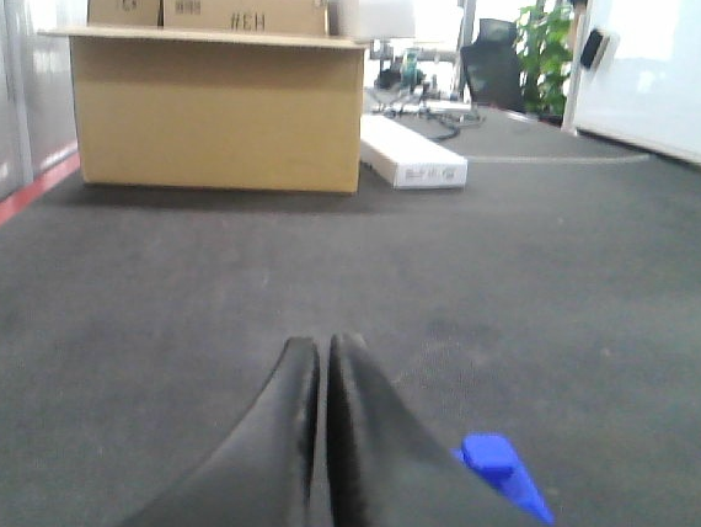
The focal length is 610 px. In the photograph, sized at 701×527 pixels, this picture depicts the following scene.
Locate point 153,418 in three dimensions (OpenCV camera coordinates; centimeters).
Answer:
(-13.5, 10.5, 42.1)

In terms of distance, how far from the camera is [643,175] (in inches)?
50.11

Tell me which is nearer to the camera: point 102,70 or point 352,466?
point 352,466

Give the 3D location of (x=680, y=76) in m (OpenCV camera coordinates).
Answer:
(0.757, -0.429, 1.415)

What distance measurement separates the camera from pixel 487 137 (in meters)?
1.67

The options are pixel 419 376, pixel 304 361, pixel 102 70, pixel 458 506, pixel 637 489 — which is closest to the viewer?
pixel 458 506

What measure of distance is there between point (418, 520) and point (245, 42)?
87.8 centimetres

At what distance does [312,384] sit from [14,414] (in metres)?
0.39

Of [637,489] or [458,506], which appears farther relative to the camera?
[637,489]

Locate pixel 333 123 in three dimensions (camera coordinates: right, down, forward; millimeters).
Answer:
(-27, -225, 966)

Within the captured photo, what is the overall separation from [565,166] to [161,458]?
115.0 centimetres

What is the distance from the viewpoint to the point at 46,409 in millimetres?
423

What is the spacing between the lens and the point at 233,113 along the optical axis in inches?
37.12

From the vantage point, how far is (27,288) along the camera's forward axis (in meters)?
0.60

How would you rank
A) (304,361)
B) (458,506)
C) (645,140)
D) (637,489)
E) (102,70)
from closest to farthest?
(458,506) → (304,361) → (637,489) → (102,70) → (645,140)

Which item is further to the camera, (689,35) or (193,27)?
(689,35)

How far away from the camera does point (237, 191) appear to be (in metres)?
0.99

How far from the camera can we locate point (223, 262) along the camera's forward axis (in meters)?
0.70

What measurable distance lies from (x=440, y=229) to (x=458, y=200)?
0.558 feet

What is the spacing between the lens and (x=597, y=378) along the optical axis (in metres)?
0.51

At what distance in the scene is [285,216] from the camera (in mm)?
879

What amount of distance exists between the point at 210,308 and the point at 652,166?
3.743ft

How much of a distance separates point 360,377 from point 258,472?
0.097 ft
